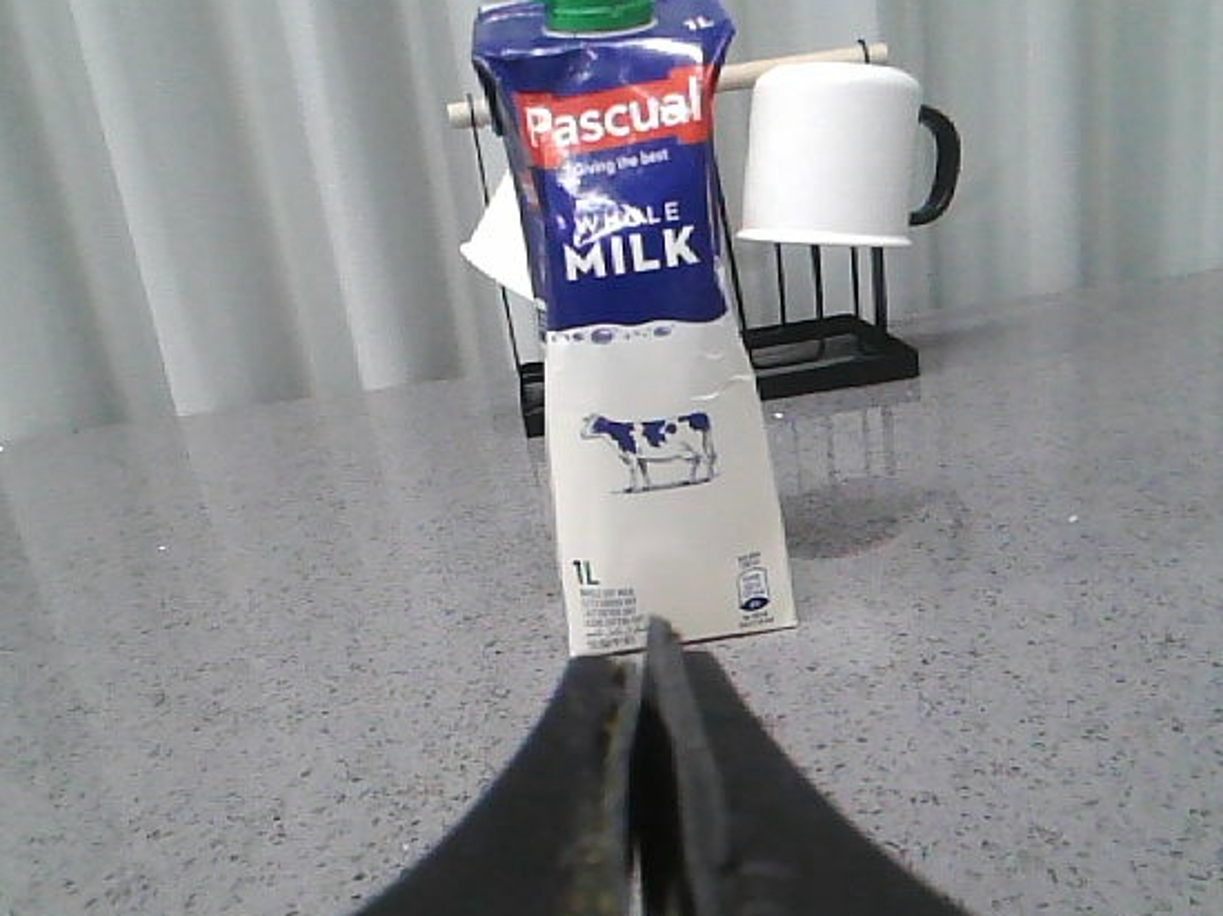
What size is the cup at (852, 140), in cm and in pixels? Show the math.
Actual span ≈ 8.5 cm
Edge pixels: (847, 243), (857, 63)
Apparent span = sqrt((857 - 847)^2 + (243 - 63)^2) = 180 px
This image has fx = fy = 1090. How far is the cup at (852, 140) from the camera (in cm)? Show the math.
Depth = focal length * actual span / apparent span = 1090 * 8.5 / 180 = 51.5 cm
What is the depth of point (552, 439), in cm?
32.7
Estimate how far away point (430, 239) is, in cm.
75.4
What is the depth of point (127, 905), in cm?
26.7
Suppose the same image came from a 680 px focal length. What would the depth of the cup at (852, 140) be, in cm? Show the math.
Depth = focal length * actual span / apparent span = 680 * 8.5 / 180 = 32.1 cm
